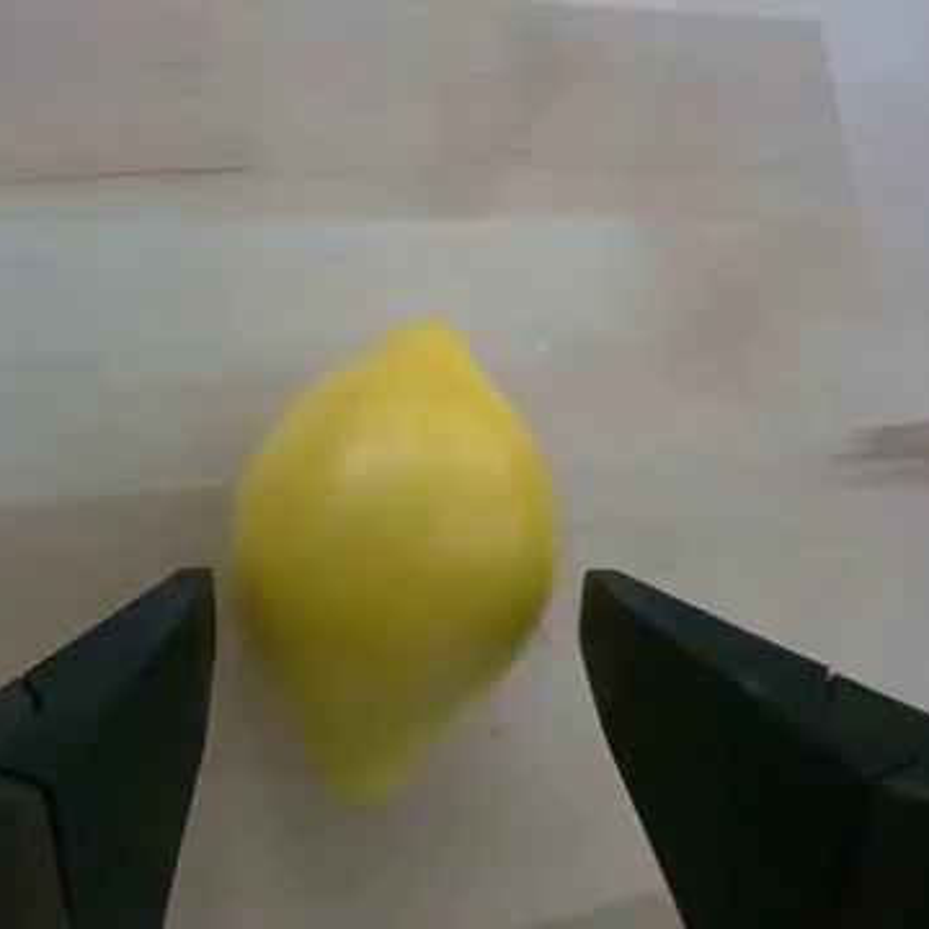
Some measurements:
Query: Camera-to-yellow lemon at (393, 592) range (cm)?
Result: About 10.3 centimeters.
Query: Across and up/down, how far is the yellow lemon at (393, 592) from where the TCP is pointing (cm)?
Result: 0.4 centimeters to the left, 0.4 centimeters up.
